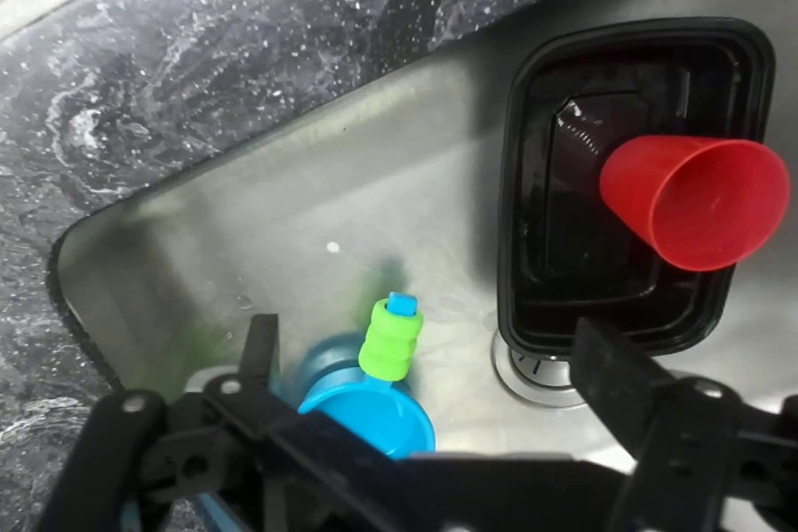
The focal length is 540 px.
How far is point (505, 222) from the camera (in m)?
0.37
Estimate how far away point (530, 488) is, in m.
0.09
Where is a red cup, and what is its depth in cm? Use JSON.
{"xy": [691, 200], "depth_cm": 35.5}
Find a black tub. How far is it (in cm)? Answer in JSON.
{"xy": [588, 247], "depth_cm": 41.0}
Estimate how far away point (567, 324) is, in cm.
41.1
